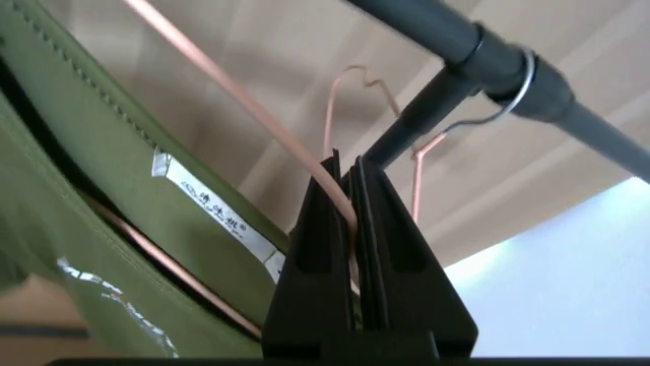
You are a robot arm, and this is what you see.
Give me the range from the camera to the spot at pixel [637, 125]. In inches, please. about 23.5 in
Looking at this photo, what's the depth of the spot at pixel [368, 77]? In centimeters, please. about 45.6 cm
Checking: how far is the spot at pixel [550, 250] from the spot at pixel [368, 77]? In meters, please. about 0.674 m
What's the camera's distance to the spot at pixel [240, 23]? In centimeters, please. about 36.8 cm
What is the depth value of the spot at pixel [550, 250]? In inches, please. about 31.2 in
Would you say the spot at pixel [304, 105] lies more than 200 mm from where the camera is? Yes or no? yes
